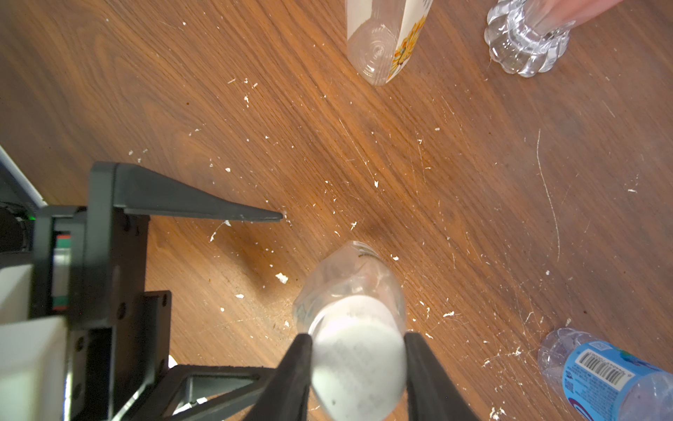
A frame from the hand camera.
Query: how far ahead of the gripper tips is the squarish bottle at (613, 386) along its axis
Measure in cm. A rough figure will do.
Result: Roughly 5 cm.
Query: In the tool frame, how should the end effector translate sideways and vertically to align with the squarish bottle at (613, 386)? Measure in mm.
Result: Right: 219 mm / down: 120 mm.
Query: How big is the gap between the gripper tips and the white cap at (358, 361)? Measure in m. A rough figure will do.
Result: Roughly 0.01 m.
